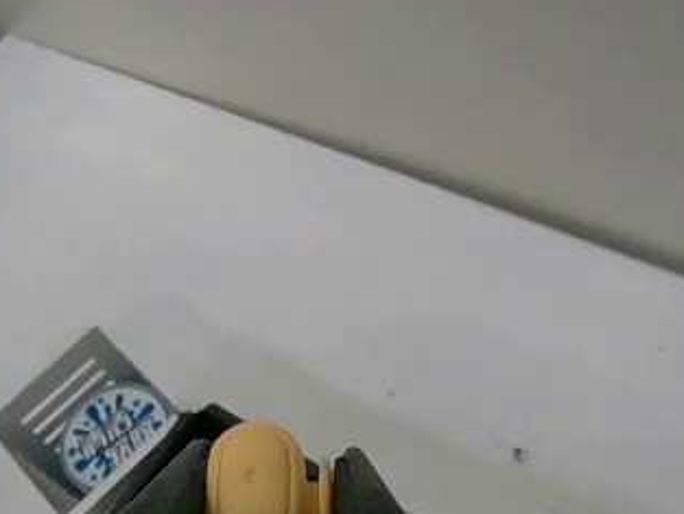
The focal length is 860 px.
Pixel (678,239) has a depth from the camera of 49.0 cm.
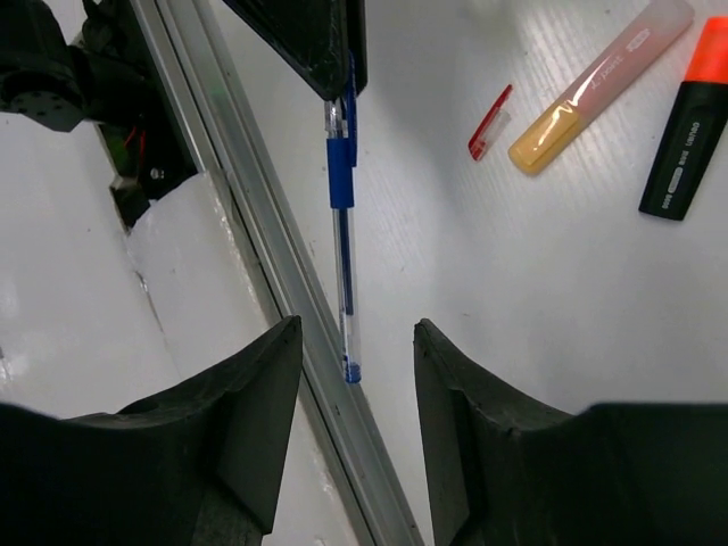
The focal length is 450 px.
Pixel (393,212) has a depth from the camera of 34.1 cm.
